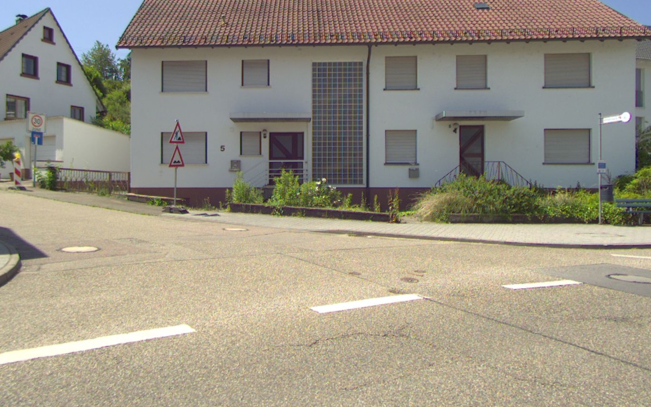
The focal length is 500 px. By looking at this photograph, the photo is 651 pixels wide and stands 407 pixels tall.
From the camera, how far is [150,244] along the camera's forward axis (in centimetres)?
923

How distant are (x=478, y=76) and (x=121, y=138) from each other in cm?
1866

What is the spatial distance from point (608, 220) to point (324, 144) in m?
9.57

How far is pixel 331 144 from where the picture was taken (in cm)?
1973

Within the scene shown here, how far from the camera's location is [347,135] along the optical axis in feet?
65.1

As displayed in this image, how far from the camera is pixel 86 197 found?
17.7 metres

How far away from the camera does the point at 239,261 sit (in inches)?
311

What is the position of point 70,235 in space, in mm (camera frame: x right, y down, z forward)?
(-5111, 630, 9568)

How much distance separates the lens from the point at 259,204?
55.5 feet

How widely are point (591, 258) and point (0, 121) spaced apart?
26979 mm

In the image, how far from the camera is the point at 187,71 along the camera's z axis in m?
19.2

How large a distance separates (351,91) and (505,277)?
13.2m

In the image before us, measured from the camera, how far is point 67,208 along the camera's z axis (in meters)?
14.4

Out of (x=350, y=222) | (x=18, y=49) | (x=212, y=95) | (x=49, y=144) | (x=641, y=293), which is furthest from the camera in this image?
(x=18, y=49)

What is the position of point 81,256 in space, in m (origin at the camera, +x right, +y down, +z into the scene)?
(-3.83, 0.81, 7.55)

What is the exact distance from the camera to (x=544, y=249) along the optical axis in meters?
11.0

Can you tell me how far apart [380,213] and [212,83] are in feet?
28.0

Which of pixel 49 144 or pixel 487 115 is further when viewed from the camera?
pixel 49 144

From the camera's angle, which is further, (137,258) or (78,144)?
(78,144)

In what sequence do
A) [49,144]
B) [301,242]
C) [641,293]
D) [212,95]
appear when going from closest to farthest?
1. [641,293]
2. [301,242]
3. [212,95]
4. [49,144]

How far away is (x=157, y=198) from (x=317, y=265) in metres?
12.0

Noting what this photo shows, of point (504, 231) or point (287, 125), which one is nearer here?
point (504, 231)

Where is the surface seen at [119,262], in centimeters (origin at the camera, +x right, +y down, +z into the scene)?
(-315, 87, 744)
